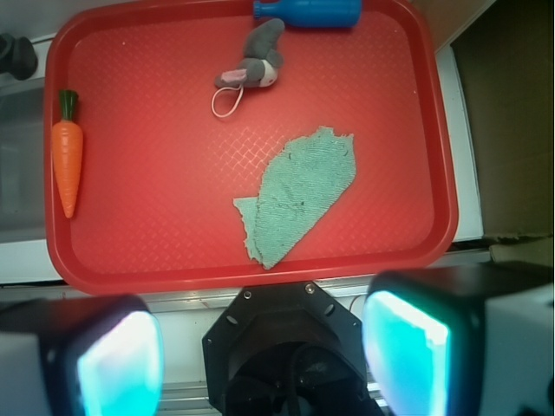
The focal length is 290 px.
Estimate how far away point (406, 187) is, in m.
0.292
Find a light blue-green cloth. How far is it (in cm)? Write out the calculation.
Position in the image: (298, 195)
Opposite edges: (245, 243), (346, 135)
Size in pixels = √((346 − 245)² + (243 − 135)²) = 148 px
Actual size ≈ 14.8 cm
Distance = focal length × actual size ÷ size in pixels = 290 × 14.8 ÷ 148 = 29.0 cm
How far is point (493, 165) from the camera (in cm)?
27.5
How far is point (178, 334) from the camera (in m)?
0.284
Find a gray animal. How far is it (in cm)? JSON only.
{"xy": [257, 61], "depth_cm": 26.4}
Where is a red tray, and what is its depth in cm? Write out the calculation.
Position in the image: (173, 251)
Opposite edges: (45, 152), (445, 127)
Size in pixels = √((445 − 45)² + (152 − 127)²) = 401 px
Actual size ≈ 41.3 cm
Distance = focal length × actual size ÷ size in pixels = 290 × 41.3 ÷ 401 = 29.9 cm
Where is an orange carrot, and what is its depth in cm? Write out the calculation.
Position in the image: (67, 156)
Opposite edges: (52, 154), (82, 154)
Size in pixels = 82 − 52 = 30 px
Actual size ≈ 3.0 cm
Distance = focal length × actual size ÷ size in pixels = 290 × 3.0 ÷ 30 = 29.0 cm
